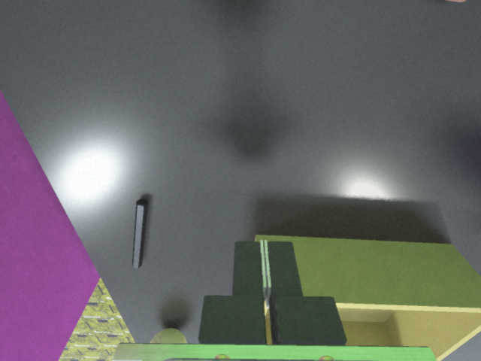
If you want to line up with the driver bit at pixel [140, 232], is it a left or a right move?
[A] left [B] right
[A] left
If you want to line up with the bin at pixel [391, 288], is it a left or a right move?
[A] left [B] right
[B] right
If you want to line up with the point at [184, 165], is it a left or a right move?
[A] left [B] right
[A] left
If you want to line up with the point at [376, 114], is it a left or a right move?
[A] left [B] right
[B] right
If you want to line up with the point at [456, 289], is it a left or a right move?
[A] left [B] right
[B] right
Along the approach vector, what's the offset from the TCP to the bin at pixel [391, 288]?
1.1 cm.
